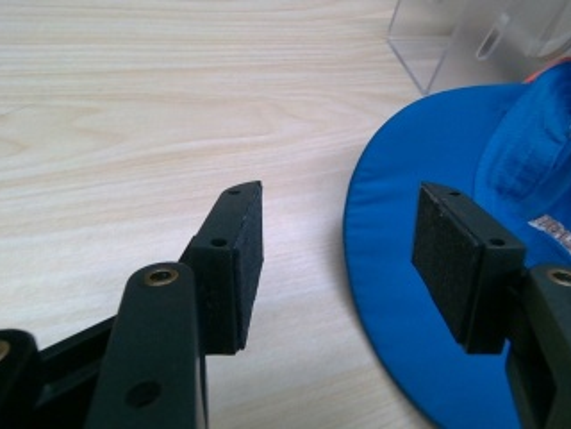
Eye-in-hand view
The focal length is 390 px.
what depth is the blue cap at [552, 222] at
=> Roughly 0.191m from the viewpoint.
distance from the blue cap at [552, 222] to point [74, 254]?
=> Looks like 0.224m.
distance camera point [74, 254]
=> The depth is 0.156m.
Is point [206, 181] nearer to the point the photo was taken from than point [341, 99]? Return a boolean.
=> True
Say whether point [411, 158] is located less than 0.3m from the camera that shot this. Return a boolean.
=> True
